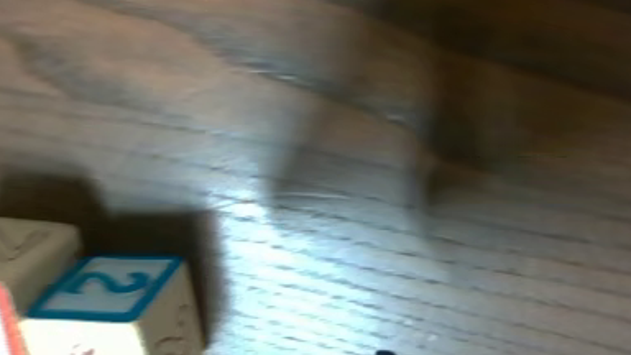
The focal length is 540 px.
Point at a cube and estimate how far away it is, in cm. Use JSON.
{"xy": [110, 324], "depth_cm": 11.0}
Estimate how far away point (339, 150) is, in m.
0.113
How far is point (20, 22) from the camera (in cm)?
12.1
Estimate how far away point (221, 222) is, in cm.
12.8
